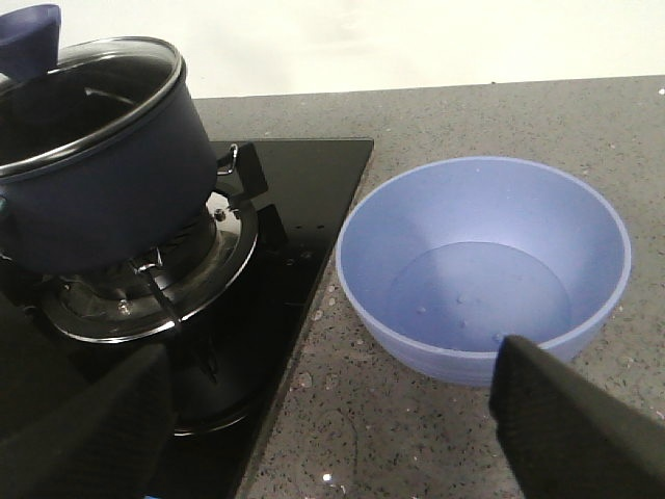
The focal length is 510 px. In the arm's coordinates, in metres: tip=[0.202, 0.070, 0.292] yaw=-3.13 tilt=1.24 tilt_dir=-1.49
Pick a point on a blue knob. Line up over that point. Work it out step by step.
Blue knob: pixel (28, 32)
Where the gripper would land: below the picture
Error right in the picture ≈ -0.162 m
Error up in the picture ≈ 0.228 m
Picture right, in the arm's axes = (cos(yaw), sin(yaw)) = (cos(-3.13), sin(-3.13)) = (-1.000, -0.012)
Picture up, in the arm's axes = (-sin(yaw), cos(yaw)) = (0.012, -1.000)
Move = error right × picture right + error up × picture up = -0.162 × (-1.000, -0.012) + 0.228 × (0.012, -1.000) = (0.165, -0.226) m
New position = tip + move = (0.202, 0.070) + (0.165, -0.226) = (0.367, -0.156) m
Length of the move = √(0.165² + (-0.226)²) = 0.280 m
Lined up already (within 0.02 m)? 0.280 ≥ 0.02, so no
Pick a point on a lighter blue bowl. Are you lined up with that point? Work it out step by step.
Lighter blue bowl: pixel (483, 266)
Where the gripper would land: below the picture
Error right in the picture ≈ 0.068 m
Error up in the picture ≈ 0.171 m
Picture right, in the arm's axes = (cos(yaw), sin(yaw)) = (cos(-3.13), sin(-3.13)) = (-1.000, -0.012)
Picture up, in the arm's axes = (-sin(yaw), cos(yaw)) = (0.012, -1.000)
Move = error right × picture right + error up × picture up = 0.068 × (-1.000, -0.012) + 0.171 × (0.012, -1.000) = (-0.066, -0.172) m
New position = tip + move = (0.202, 0.070) + (-0.066, -0.172) = (0.136, -0.102) m
Length of the move = √((-0.066)² + (-0.172)²) = 0.184 m
Lined up (within 0.02 m)? 0.184 ≥ 0.02, so no
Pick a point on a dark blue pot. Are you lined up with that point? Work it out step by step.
Dark blue pot: pixel (99, 198)
Where the gripper would land: below the picture
Error right in the picture ≈ -0.145 m
Error up in the picture ≈ 0.175 m
Picture right, in the arm's axes = (cos(yaw), sin(yaw)) = (cos(-3.13), sin(-3.13)) = (-1.000, -0.012)
Picture up, in the arm's axes = (-sin(yaw), cos(yaw)) = (0.012, -1.000)
Move = error right × picture right + error up × picture up = -0.145 × (-1.000, -0.012) + 0.175 × (0.012, -1.000) = (0.147, -0.173) m
New position = tip + move = (0.202, 0.070) + (0.147, -0.173) = (0.349, -0.103) m
Length of the move = √(0.147² + (-0.173)²) = 0.227 m
Lined up (within 0.02 m)? 0.227 ≥ 0.02, so no
